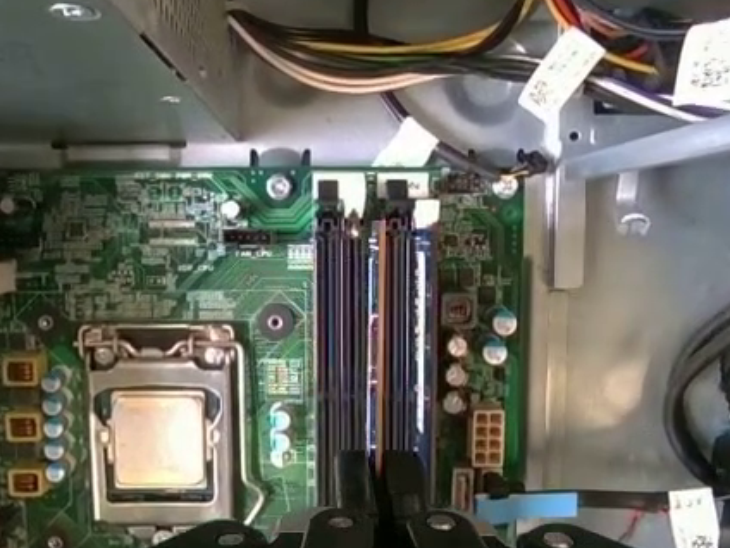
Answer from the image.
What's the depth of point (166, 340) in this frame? 21.6 centimeters
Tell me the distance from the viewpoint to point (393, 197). 20.4 centimeters
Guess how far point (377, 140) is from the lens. 22.6 centimeters
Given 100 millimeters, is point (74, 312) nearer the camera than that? No
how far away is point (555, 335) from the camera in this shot 24.1 centimeters
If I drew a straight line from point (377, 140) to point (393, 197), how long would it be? 3.1 centimeters
